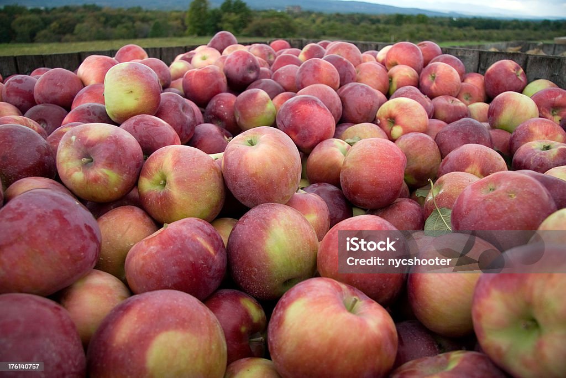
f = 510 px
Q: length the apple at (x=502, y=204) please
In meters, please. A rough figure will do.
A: 0.07m
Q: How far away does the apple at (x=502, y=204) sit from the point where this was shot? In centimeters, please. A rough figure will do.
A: 38cm
